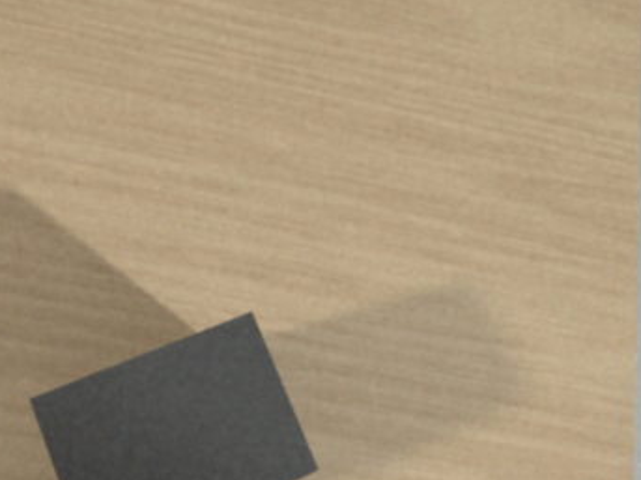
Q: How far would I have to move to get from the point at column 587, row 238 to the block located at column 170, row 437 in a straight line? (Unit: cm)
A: about 16.6cm
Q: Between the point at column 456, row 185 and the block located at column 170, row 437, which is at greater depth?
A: the point at column 456, row 185
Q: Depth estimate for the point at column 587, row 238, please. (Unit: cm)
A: about 28.3cm
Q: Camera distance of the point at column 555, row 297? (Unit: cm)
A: about 27.5cm
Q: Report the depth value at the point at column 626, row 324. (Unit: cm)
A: about 27.8cm
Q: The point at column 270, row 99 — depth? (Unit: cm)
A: about 26.9cm
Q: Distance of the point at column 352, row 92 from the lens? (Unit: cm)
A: about 27.7cm
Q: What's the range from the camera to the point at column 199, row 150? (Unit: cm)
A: about 25.9cm
